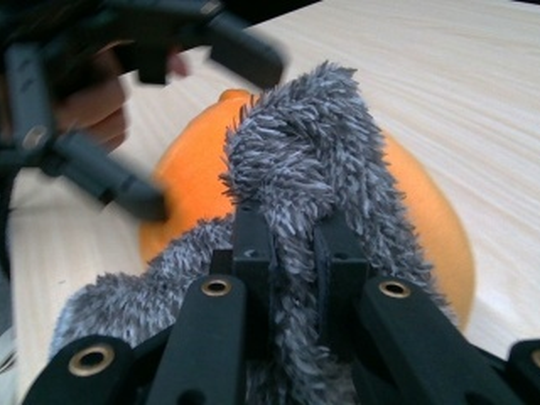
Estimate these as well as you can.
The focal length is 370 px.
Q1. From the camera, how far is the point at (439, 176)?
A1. 26.0 cm

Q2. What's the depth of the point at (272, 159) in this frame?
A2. 8.9 cm

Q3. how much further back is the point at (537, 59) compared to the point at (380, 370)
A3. 29.2 cm

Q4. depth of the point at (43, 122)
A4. 12.1 cm

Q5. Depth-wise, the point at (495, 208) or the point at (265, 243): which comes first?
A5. the point at (265, 243)

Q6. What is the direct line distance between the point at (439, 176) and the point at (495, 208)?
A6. 4.1 cm

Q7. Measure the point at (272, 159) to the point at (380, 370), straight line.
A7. 5.0 cm

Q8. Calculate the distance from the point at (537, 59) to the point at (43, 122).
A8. 41.5 cm

